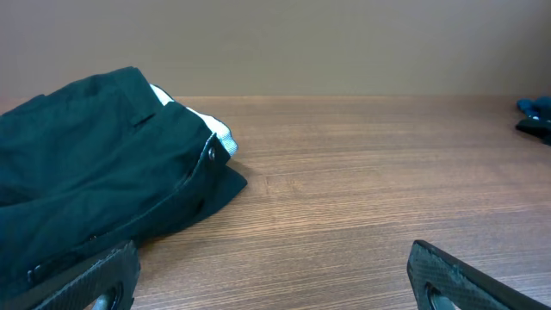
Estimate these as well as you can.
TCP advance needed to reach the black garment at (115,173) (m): 0.157
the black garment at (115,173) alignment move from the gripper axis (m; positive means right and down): (-0.151, 0.058)
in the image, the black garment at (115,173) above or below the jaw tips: above
